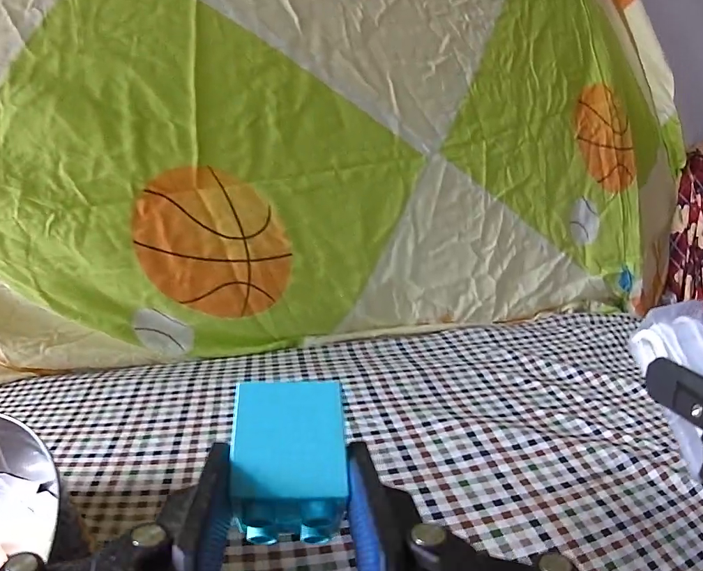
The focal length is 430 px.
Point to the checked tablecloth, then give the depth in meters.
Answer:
(510,498), 0.229 meters

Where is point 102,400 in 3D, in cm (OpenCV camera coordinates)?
(-23.7, 10.6, 34.7)

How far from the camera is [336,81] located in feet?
1.307

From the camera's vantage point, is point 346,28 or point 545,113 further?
point 545,113

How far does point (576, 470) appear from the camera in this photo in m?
0.248

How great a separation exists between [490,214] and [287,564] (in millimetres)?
427

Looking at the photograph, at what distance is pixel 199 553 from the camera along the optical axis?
0.064 m

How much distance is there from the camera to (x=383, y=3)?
395 millimetres

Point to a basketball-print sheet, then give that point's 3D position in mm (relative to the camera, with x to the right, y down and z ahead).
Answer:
[196, 150], at (-140, -131, 368)

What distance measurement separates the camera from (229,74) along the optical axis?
1.192 ft

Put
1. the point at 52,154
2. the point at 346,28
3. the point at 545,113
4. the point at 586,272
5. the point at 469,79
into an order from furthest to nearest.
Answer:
1. the point at 586,272
2. the point at 545,113
3. the point at 469,79
4. the point at 346,28
5. the point at 52,154

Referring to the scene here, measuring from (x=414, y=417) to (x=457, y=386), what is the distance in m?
0.070

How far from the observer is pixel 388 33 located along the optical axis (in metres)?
0.404

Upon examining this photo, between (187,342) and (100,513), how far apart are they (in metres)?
0.241

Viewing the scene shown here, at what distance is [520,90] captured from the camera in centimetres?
46.6

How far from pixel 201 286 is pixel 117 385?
13.4 centimetres

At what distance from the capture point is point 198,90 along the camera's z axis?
357 mm

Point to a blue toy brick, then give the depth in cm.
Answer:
(288, 450), 10.6 cm

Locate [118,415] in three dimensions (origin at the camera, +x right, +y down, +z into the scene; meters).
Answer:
(-0.205, 0.112, 0.324)
